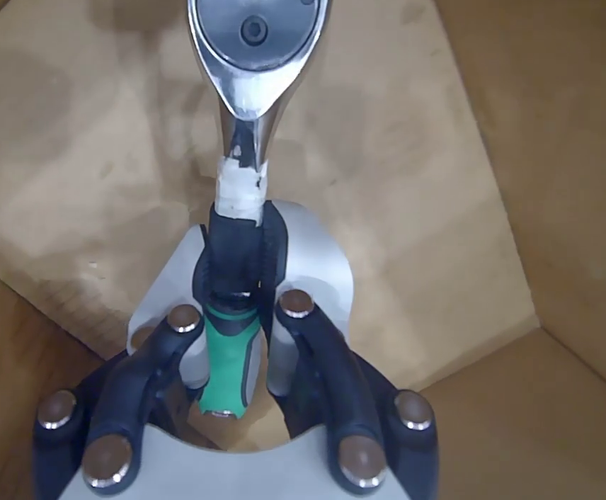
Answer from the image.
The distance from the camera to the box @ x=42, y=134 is 12.3 centimeters.
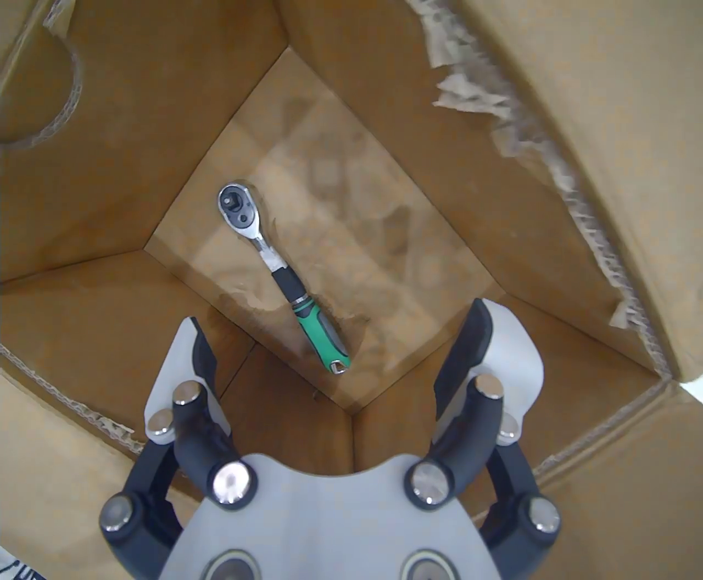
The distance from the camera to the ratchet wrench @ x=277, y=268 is 23.5 centimeters.
